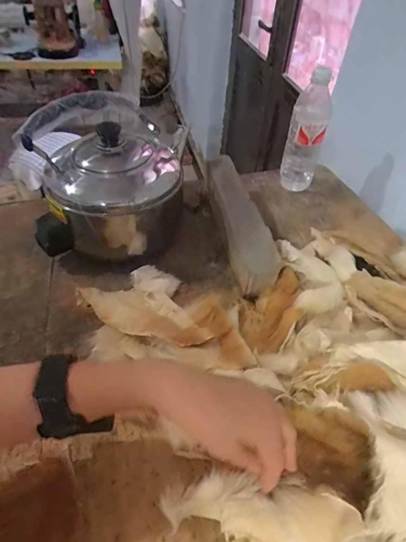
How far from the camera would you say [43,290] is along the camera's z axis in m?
0.537

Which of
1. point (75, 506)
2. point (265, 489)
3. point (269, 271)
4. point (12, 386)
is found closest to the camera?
point (12, 386)

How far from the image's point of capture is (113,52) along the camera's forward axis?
2352mm

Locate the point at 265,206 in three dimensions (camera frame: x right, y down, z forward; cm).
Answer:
(12.6, -13.0, 71.6)

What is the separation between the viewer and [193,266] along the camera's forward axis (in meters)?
0.582

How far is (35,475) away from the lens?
0.366 meters

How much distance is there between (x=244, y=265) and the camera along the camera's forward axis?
21.37 inches

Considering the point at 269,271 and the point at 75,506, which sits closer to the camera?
the point at 75,506

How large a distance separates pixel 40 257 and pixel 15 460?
314mm

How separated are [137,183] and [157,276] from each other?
146 mm

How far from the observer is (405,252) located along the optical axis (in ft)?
1.924

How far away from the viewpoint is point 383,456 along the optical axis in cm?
35.2

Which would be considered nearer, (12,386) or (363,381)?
(12,386)

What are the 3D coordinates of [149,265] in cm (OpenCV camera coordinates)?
(-8.6, -0.9, 56.4)

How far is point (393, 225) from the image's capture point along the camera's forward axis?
0.711 meters

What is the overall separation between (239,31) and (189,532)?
2.121 m

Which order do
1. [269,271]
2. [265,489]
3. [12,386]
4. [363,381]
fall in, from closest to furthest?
[12,386] → [265,489] → [363,381] → [269,271]

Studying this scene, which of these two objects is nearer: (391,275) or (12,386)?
(12,386)

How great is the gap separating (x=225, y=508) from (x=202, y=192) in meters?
0.541

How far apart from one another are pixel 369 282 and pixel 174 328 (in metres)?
0.298

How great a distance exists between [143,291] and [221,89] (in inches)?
78.17

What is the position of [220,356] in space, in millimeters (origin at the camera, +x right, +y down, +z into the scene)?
(23, 110, 455)

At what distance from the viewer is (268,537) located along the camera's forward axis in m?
0.321
